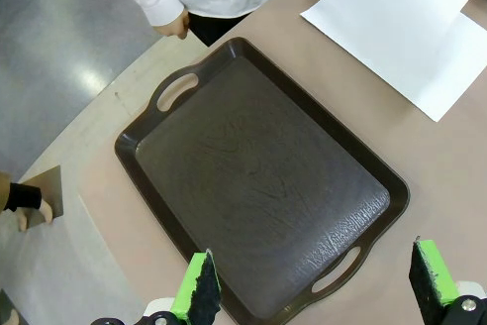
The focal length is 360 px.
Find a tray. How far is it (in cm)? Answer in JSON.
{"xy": [246, 171], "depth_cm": 52.1}
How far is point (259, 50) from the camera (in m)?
0.570
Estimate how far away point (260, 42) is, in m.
0.607
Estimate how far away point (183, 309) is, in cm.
9.5
